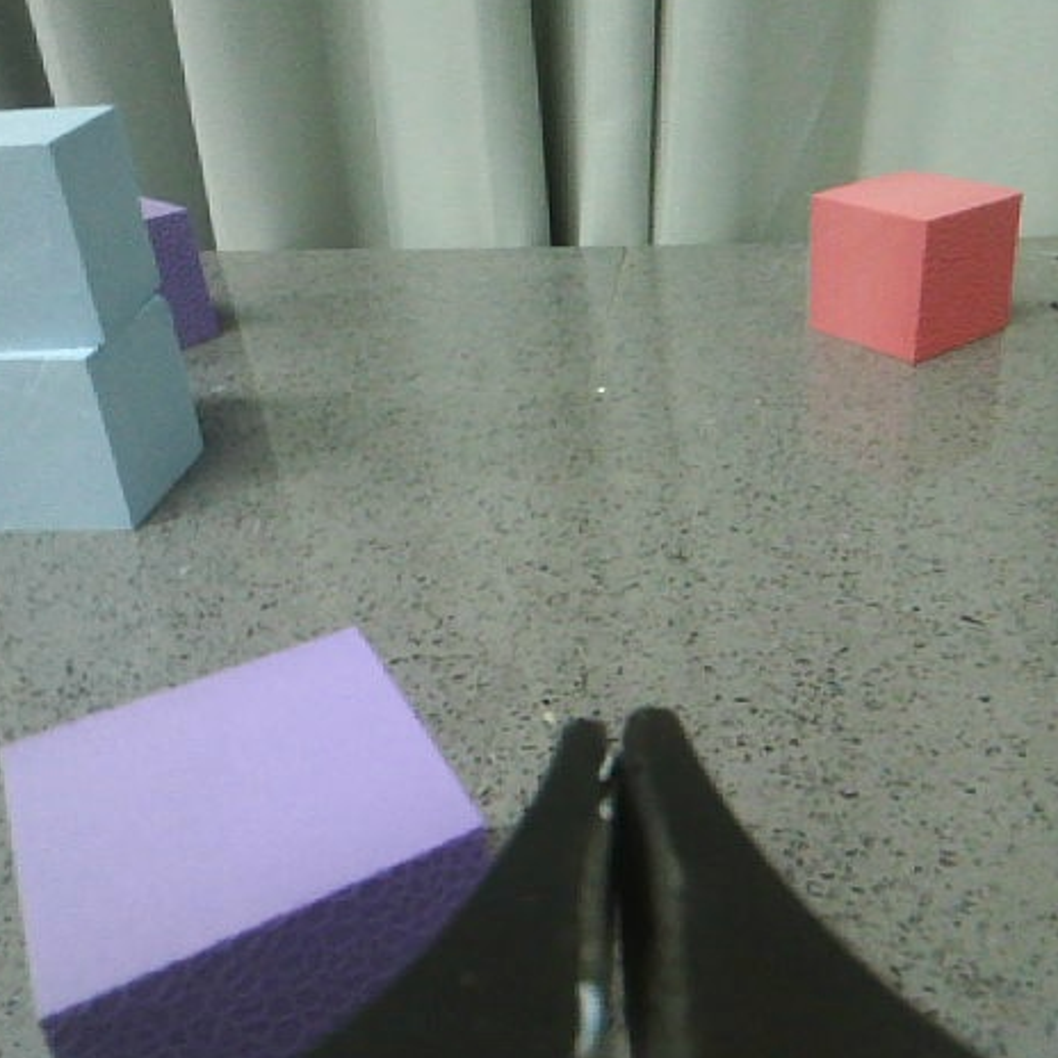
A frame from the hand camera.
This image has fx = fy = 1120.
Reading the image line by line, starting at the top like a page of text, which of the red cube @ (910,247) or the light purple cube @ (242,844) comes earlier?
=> the red cube
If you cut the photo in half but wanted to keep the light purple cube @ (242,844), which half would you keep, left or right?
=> left
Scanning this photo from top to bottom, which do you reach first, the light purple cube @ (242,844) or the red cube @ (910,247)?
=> the red cube
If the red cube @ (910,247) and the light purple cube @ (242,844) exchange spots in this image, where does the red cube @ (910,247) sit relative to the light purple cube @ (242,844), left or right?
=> left
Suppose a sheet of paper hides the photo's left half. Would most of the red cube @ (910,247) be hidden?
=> no
